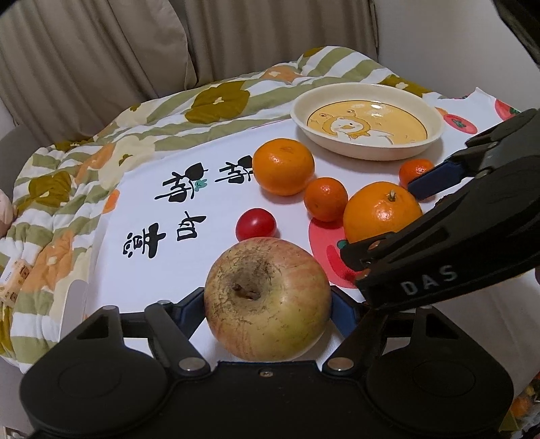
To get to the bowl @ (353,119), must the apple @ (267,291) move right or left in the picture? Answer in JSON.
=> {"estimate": "right"}
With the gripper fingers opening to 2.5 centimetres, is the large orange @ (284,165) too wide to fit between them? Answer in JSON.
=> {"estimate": true}
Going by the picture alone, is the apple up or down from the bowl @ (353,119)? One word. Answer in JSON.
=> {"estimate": "down"}
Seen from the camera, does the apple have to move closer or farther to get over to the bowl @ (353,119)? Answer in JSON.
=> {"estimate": "farther"}
